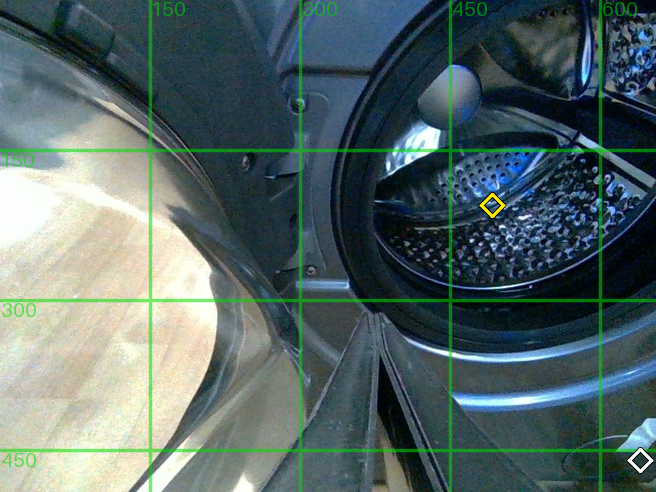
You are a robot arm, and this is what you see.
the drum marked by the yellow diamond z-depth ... 79.5 centimeters.
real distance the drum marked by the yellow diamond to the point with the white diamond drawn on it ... 45.8 centimeters.
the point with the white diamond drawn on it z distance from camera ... 53.8 centimeters.
